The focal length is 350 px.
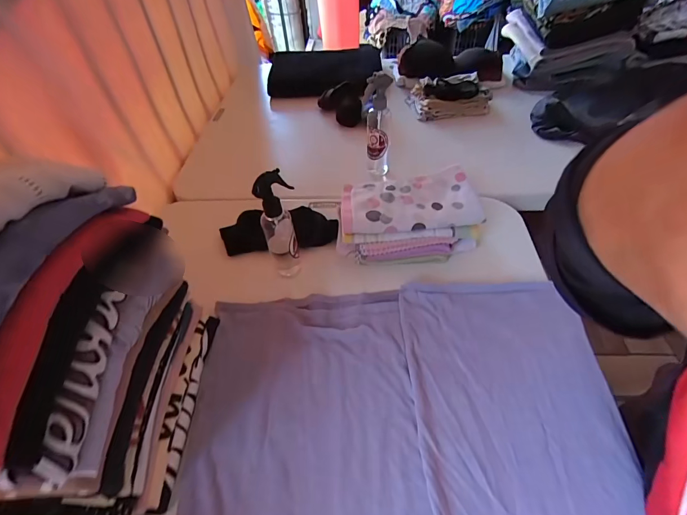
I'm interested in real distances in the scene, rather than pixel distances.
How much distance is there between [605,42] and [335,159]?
75.2 centimetres

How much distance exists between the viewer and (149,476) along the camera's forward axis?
1.263ft

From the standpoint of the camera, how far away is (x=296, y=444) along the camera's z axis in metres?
0.436

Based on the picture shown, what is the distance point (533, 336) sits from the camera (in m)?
0.505

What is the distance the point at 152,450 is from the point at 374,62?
1.173 metres

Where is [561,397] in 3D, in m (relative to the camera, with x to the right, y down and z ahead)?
(0.276, 0.177, 0.451)

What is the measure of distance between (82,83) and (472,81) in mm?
854

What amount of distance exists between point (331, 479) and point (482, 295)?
13.17 inches

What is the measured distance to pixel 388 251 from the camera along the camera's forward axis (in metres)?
0.577

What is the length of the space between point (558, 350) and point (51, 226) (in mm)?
581

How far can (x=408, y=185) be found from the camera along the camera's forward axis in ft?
2.020

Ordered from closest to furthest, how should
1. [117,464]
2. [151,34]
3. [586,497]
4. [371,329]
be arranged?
[117,464]
[586,497]
[371,329]
[151,34]

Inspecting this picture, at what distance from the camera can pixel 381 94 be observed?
66.0cm

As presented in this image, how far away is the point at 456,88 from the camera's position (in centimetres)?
90.6

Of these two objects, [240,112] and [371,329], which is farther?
[240,112]

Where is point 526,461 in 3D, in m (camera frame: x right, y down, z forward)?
(0.208, 0.232, 0.406)

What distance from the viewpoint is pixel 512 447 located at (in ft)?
1.364

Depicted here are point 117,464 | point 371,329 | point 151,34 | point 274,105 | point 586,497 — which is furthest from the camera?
point 274,105

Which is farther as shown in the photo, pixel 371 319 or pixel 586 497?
pixel 371 319

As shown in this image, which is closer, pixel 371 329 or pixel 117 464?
pixel 117 464

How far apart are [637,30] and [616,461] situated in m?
1.036

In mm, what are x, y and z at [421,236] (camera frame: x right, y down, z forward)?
(127, -34, 570)

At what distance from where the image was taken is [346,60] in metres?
1.096
